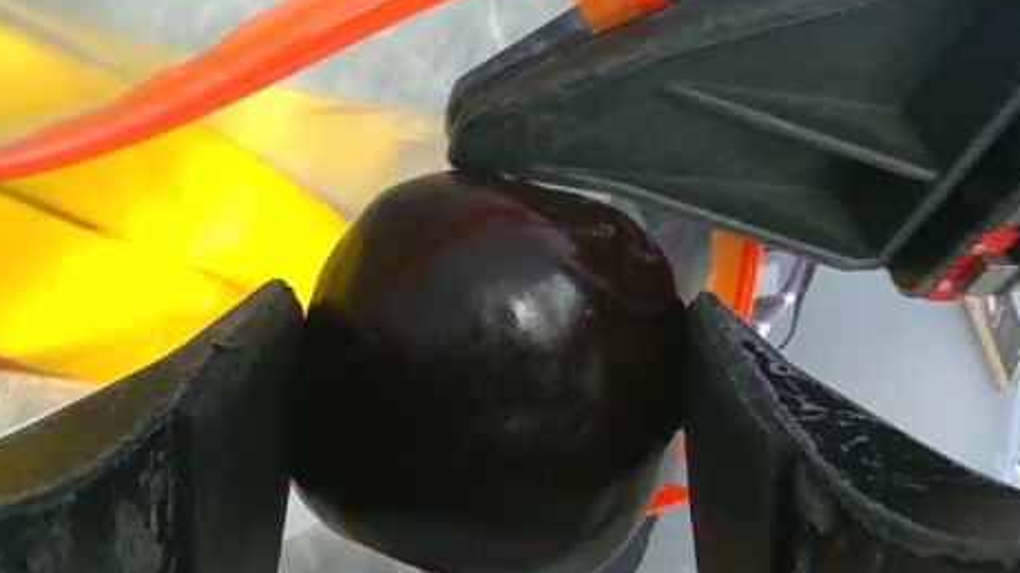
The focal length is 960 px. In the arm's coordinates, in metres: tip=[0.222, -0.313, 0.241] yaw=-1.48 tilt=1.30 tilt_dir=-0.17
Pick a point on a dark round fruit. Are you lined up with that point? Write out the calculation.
Dark round fruit: pixel (490, 350)
Where the gripper would land, going straight down: (498, 303)
Offset right in the image ≈ -0.015 m
Offset up in the image ≈ -0.011 m
Image right, in the arm's axes = (cos(yaw), sin(yaw)) = (cos(-1.48), sin(-1.48)) = (0.091, -0.996)
Image up, in the arm's axes = (-sin(yaw), cos(yaw)) = (0.996, 0.091)
Move = offset right * image right + offset up * image up = -0.015 * (0.091, -0.996) + (-0.011) * (0.996, 0.091) = (-0.012, 0.014) m
New position = tip + move = (0.222, -0.313) + (-0.012, 0.014) = (0.210, -0.299) m
Distance to move = sqrt((-0.012)^2 + 0.014^2) = 0.018 m
Lined up (within 0.02 m)? 0.018 < 0.02, so yes
